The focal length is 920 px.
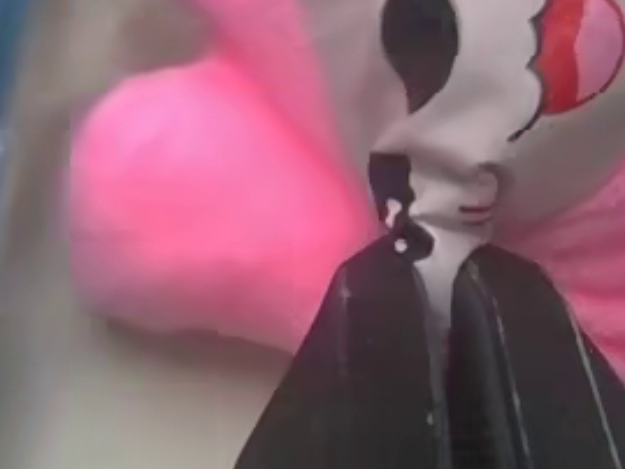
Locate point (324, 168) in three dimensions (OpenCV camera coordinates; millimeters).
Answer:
(2, -8, 111)

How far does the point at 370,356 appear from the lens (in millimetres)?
70

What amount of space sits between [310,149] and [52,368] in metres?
0.059

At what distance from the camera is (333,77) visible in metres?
0.103

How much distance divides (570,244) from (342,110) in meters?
0.029

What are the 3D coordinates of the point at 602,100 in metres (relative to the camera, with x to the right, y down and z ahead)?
(0.029, -0.013, 0.088)

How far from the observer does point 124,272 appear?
0.413 ft

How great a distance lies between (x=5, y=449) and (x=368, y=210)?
72mm

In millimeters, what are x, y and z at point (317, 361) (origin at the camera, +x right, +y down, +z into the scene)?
(0, 10, 70)

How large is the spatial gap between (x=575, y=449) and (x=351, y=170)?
0.049 meters

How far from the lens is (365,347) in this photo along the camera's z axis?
0.234 feet

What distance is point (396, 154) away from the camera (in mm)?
93

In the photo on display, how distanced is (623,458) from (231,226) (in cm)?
6.2

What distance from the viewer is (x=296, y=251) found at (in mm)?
110

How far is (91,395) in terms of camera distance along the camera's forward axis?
0.142 meters

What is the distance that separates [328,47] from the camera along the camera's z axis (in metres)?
0.102

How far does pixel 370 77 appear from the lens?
3.86 inches
